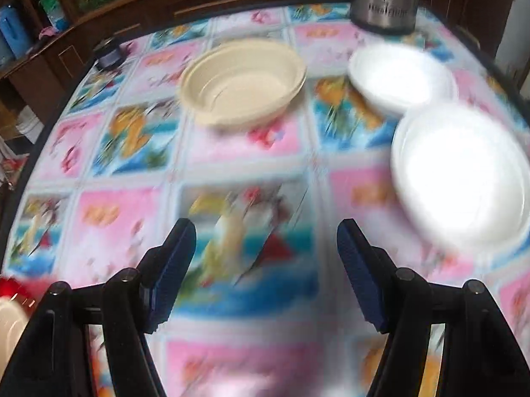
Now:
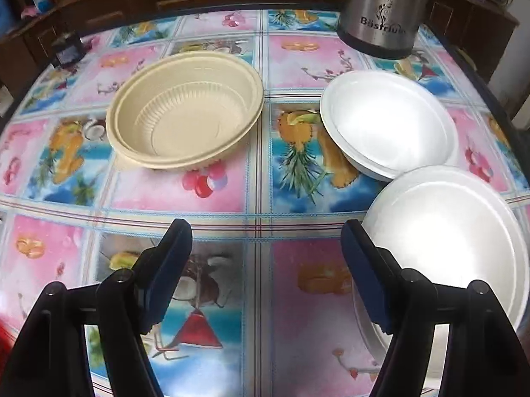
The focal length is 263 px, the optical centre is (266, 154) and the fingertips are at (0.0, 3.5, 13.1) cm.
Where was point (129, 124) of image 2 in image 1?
[195, 99]
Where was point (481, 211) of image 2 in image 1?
[483, 136]
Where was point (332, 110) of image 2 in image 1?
[357, 72]
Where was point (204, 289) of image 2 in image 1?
[278, 214]
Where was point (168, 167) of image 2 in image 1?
[235, 126]
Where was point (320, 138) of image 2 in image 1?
[351, 96]
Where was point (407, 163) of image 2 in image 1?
[420, 105]
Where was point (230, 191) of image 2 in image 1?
[288, 140]
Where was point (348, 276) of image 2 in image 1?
[391, 190]
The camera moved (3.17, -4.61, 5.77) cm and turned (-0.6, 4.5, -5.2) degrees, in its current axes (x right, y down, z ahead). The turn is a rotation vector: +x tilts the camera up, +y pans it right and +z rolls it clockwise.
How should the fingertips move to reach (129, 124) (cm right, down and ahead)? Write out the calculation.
Same point in image 1: (195, 99)
Lens distortion: too large to triangulate
Depth by eye ≈ 22.1 cm
Right of the camera ≈ -12.8 cm
Down from the camera ≈ -2.8 cm
From the fingertips = (right, down, depth) − fingertips = (-12.8, -2.8, 22.1) − (0.0, 3.5, 13.1) = (-12.8, -6.3, 9.0) cm
Would closing now pinch that exact spot? no
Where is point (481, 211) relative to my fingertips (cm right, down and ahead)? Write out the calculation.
Same point in image 1: (483, 136)
Lens distortion: too large to triangulate
Depth by eye ≈ 14.4 cm
Right of the camera ≈ 16.3 cm
Down from the camera ≈ 4.3 cm
From the fingertips = (right, down, depth) − fingertips = (16.3, 4.3, 14.4) − (0.0, 3.5, 13.1) = (16.3, 0.8, 1.3) cm
Would closing now pinch that exact spot? no
